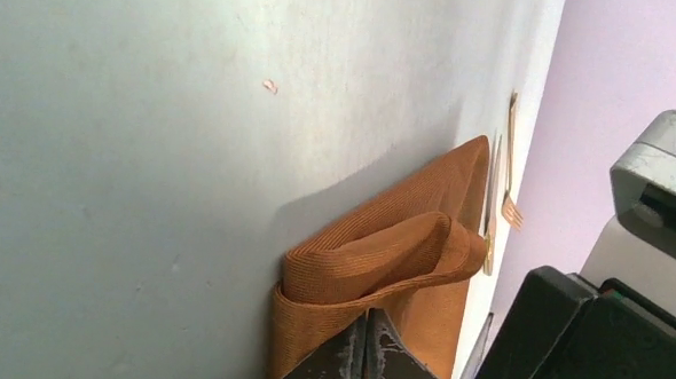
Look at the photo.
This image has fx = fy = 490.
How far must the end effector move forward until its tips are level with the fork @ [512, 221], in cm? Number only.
30
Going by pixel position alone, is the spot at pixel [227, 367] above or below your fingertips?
below
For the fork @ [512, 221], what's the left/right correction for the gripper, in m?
0.16 to the right
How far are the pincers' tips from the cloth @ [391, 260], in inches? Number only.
1
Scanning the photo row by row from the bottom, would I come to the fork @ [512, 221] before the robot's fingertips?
no
